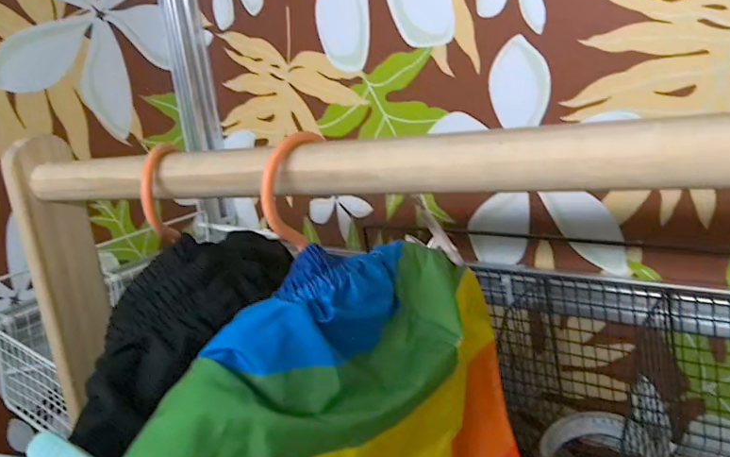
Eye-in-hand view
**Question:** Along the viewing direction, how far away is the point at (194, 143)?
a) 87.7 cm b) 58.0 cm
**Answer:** a

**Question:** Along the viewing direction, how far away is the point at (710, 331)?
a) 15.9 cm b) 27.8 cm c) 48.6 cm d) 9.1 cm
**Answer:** c

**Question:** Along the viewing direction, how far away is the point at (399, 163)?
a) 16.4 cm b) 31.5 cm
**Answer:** b

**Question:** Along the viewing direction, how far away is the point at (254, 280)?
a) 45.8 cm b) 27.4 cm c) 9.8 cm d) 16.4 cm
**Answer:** a

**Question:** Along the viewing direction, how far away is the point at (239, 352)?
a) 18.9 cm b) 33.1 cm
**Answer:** b

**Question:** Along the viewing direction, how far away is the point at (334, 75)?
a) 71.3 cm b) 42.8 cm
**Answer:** a

